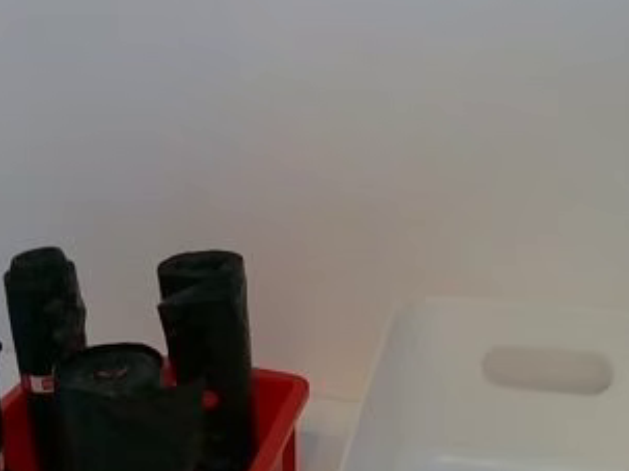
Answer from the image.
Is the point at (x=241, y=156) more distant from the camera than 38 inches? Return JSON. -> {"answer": false}
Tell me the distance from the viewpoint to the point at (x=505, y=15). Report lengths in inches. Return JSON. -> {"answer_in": 19.3}
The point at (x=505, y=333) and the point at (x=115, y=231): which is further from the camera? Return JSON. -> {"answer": "point at (x=115, y=231)"}
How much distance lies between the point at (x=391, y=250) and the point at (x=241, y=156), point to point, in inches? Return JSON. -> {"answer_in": 4.8}
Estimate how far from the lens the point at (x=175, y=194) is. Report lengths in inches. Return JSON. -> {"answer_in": 23.5}
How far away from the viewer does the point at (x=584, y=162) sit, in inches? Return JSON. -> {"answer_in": 20.2}
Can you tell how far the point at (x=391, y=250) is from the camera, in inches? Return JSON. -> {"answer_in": 22.5}
